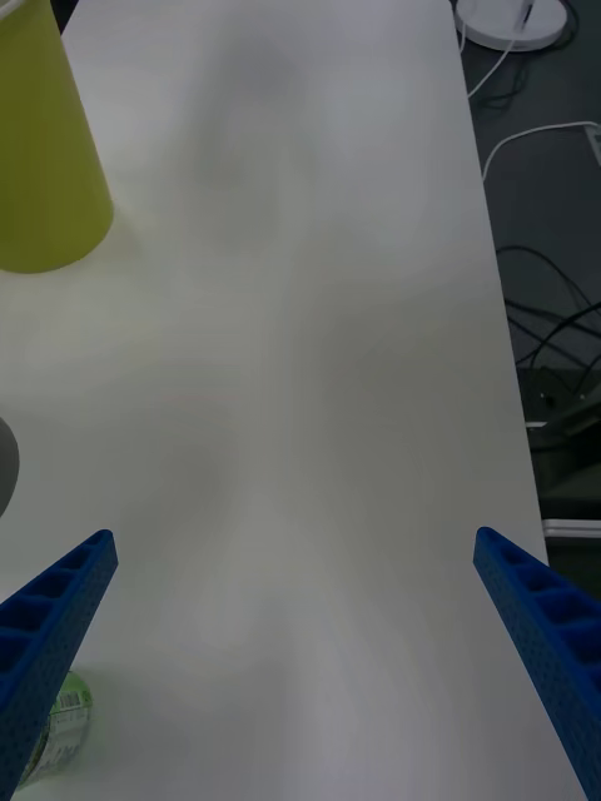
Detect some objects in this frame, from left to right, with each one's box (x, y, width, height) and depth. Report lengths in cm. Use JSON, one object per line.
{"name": "yellow-green cup", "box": [0, 0, 113, 273], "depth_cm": 47.8}
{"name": "green can", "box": [19, 672, 74, 116], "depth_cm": 29.2}
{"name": "white round base", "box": [456, 0, 111, 51], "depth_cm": 136.7}
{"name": "black cable", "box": [475, 0, 105, 111], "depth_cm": 158.5}
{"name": "black cable", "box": [496, 244, 96, 63], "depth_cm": 131.6}

